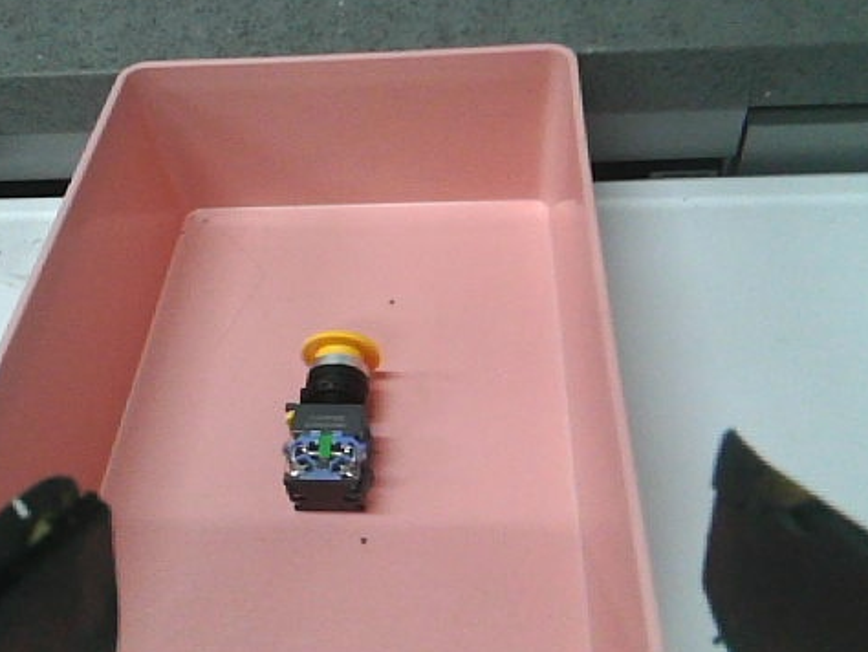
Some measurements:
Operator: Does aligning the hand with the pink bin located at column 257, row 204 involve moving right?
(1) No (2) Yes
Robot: (1) No
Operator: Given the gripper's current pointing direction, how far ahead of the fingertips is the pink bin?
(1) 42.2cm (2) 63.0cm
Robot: (1) 42.2cm
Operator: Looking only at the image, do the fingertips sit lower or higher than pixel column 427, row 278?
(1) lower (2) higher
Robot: (1) lower
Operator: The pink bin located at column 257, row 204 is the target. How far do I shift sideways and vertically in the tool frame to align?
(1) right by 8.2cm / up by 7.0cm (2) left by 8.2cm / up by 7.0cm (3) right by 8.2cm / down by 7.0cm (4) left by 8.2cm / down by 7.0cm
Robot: (4) left by 8.2cm / down by 7.0cm
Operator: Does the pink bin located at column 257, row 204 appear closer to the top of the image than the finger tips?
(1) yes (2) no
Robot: (1) yes
